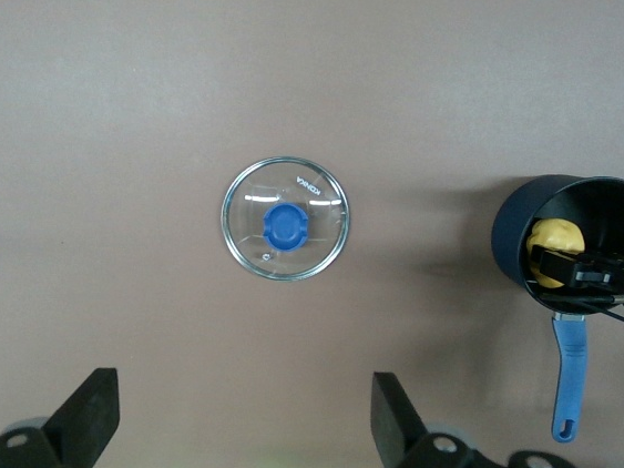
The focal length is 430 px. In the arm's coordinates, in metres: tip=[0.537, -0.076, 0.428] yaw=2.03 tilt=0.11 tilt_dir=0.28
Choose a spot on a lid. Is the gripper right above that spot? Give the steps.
Lid: at (285, 207)
Spot straight below the gripper: (270, 226)
Gap right in the image ~ 0.018 m
Gap up in the image ~ 0.023 m
Image right, in the arm's axes = (cos(yaw), sin(yaw)) = (cos(2.03), sin(2.03)) = (-0.443, 0.896)
Image up, in the arm's axes = (-sin(yaw), cos(yaw)) = (-0.896, -0.443)
Move = gap right * image right + gap up * image up = 0.018 * (-0.443, 0.896) + 0.023 * (-0.896, -0.443) = (-0.029, 0.006) m
Target = tip + move = (0.537, -0.076) + (-0.029, 0.006) = (0.508, -0.070) m
Distance to move = sqrt((-0.029)**2 + 0.006**2) = 0.030 m
Lined up (within 0.02 m)? 0.030 >= 0.02, so no
